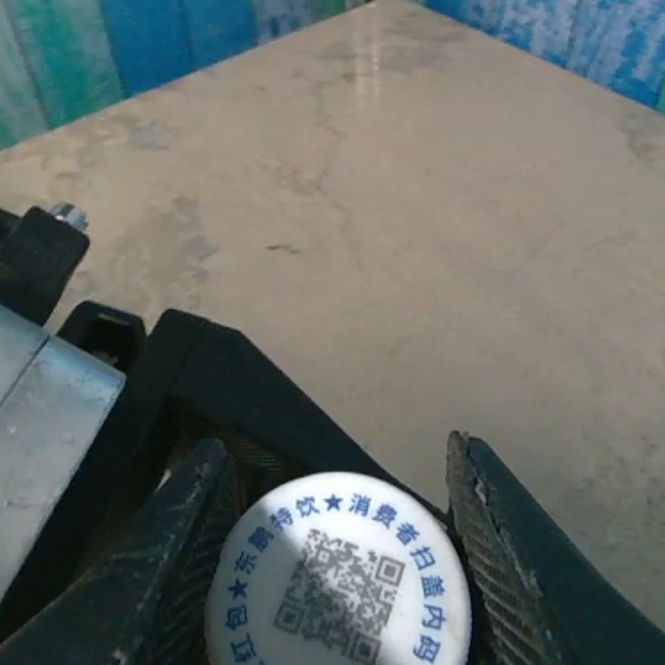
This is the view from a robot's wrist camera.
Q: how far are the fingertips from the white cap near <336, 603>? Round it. 2 cm.
